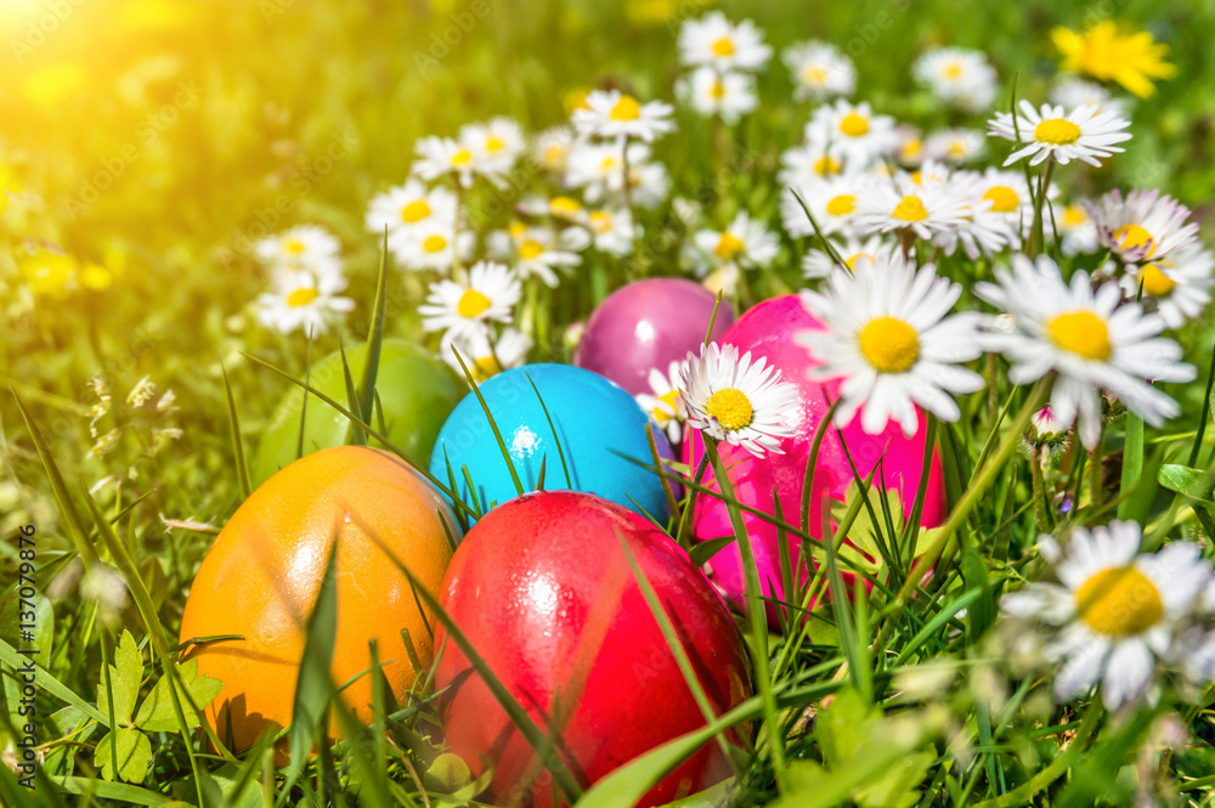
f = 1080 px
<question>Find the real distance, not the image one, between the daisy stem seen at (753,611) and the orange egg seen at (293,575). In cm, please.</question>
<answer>7.7 centimeters.</answer>
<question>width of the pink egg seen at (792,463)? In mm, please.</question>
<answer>48 millimeters.</answer>
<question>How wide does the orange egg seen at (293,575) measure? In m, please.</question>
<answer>0.041 meters.</answer>
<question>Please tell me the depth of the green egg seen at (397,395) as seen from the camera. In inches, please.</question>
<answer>9.1 inches.</answer>
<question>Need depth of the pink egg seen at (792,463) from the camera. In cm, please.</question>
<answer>19.6 centimeters.</answer>
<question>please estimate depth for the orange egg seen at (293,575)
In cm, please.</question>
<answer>18.0 centimeters.</answer>
